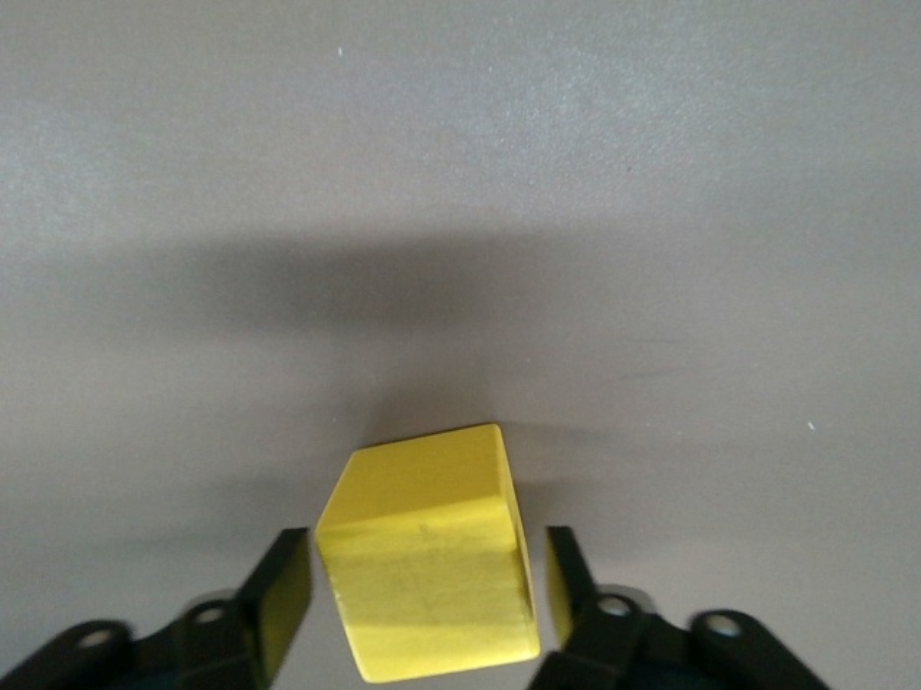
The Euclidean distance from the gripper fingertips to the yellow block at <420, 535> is 4 cm.
